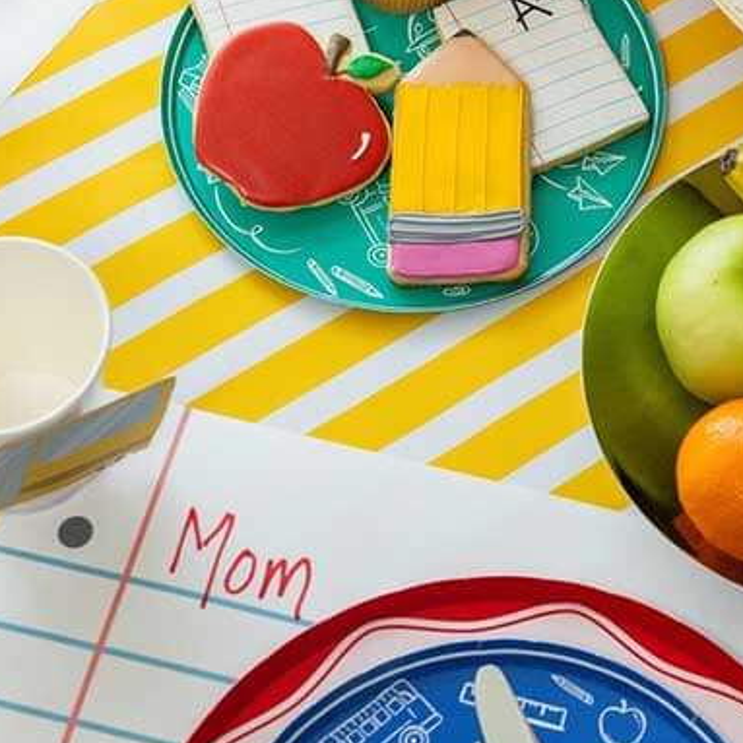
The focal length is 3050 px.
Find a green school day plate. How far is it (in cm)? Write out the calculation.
Pixel: (361, 218)
Endpoints: (214, 229), (660, 55)
Size in pixels = √((660 − 214)² + (229 − 55)²) = 479 px
Actual size ≈ 21.0 cm
Distance from the camera = focal length × actual size ÷ size in pixels = 3050 × 21.0 ÷ 479 = 133.7 cm
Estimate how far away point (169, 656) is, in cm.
122.2
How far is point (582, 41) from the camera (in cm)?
137.6
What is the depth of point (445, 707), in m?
1.218
